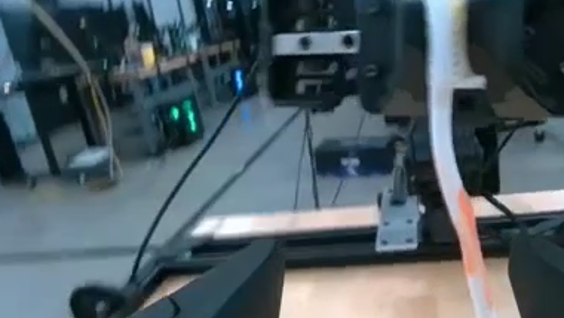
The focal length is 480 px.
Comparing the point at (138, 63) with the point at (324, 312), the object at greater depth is the point at (138, 63).
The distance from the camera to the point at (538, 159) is 2.8 m.
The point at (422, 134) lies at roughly 0.5 m from the camera.
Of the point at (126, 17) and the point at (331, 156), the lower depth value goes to the point at (331, 156).
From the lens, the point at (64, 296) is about 2.5 m away.
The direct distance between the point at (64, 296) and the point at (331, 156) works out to 1.7 m.
